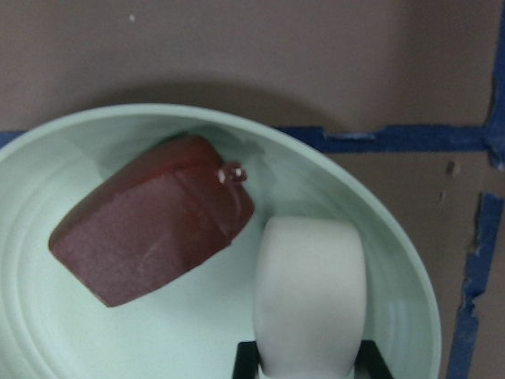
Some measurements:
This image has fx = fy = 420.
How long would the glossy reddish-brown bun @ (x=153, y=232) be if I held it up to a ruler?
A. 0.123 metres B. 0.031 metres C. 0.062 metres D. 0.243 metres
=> C
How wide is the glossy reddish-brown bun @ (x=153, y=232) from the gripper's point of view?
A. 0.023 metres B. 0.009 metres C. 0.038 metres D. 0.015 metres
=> C
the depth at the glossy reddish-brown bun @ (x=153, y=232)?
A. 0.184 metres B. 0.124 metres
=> B
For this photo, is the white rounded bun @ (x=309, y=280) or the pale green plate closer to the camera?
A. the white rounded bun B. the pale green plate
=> A
